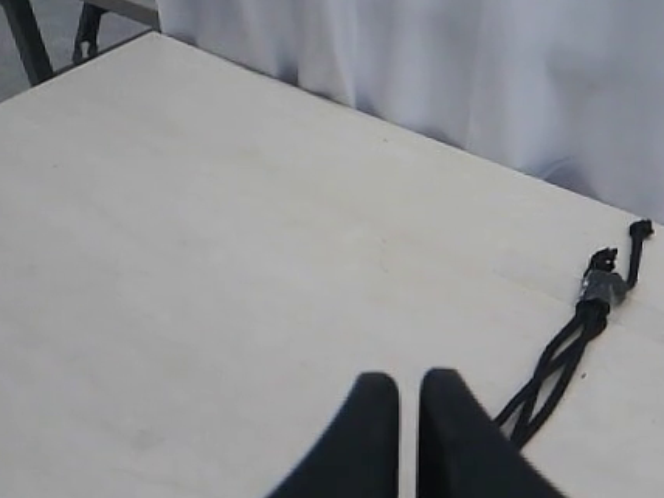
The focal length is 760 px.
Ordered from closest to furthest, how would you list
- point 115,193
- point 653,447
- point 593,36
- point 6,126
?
point 653,447
point 593,36
point 115,193
point 6,126

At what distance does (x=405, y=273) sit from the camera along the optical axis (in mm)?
581

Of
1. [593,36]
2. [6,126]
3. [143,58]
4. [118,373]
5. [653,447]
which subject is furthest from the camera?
[143,58]

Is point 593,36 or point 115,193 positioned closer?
point 593,36

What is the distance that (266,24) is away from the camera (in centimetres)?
79.1

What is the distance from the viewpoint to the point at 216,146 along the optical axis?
718 millimetres

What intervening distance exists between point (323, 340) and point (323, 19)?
1.140 ft

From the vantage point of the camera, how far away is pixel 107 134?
29.00 inches

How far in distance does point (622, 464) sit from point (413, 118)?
15.59 inches

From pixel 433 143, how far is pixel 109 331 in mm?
342

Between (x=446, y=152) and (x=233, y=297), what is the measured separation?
0.258 metres

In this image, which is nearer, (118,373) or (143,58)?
(118,373)

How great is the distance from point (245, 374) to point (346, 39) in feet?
1.199

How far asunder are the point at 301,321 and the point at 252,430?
0.095m

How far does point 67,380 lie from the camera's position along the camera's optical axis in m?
0.511

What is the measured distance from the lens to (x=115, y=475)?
457 mm

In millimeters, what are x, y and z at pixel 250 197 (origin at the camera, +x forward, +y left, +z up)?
(658, 69, 44)

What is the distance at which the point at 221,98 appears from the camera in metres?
0.784

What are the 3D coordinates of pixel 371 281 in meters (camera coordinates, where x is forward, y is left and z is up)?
(0.575, -0.030, -0.025)

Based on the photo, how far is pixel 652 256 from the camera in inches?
23.25

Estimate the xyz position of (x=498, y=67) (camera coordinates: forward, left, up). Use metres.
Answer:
(0.643, -0.142, 0.154)

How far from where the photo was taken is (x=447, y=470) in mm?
85

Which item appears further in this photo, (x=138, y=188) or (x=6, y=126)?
(x=6, y=126)
